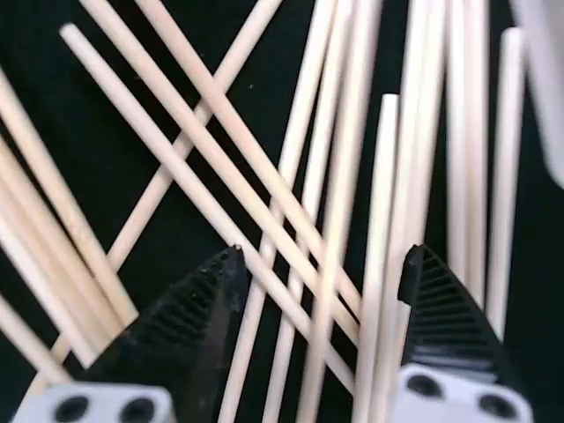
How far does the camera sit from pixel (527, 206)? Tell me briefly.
13.9 centimeters, roughly.
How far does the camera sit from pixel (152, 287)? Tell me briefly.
14.2 centimeters, roughly.
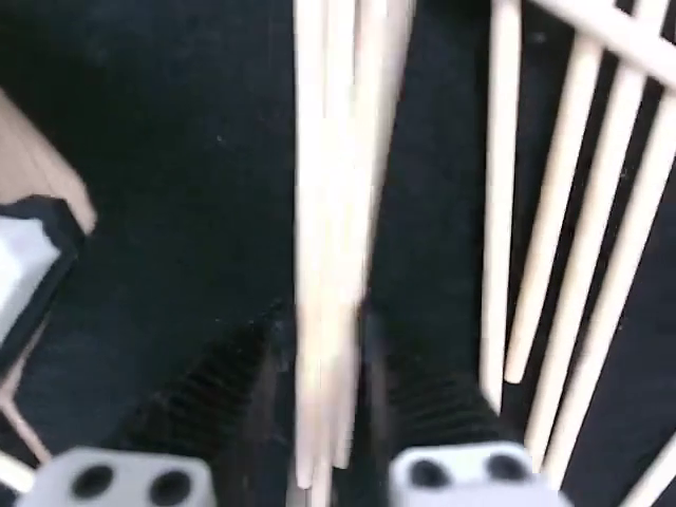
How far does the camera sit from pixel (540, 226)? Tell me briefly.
10.8 centimeters, roughly.
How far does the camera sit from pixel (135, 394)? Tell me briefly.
12.9 centimeters, roughly.
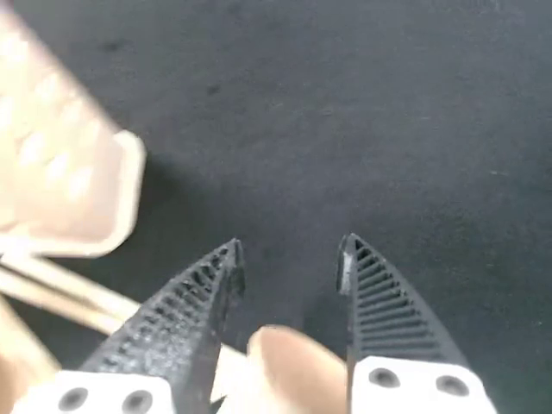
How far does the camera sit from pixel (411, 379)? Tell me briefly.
7.7 centimeters, roughly.
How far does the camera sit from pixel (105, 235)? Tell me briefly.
20.8 centimeters, roughly.
